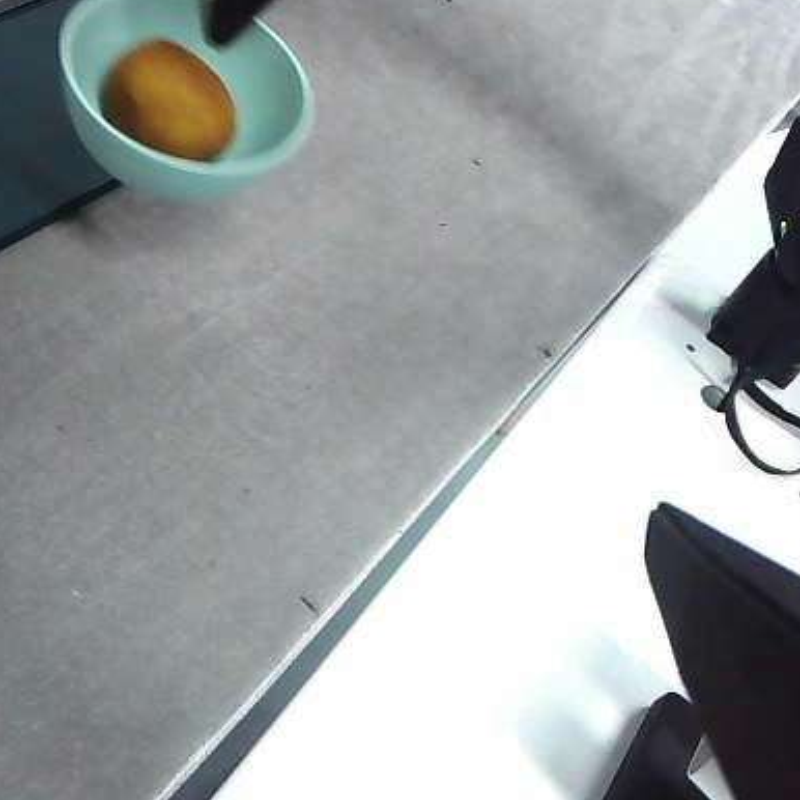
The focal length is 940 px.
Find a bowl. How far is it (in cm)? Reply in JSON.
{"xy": [127, 15], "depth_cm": 51.5}
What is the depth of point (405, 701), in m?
0.396
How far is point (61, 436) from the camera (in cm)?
43.6
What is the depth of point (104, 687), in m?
0.373
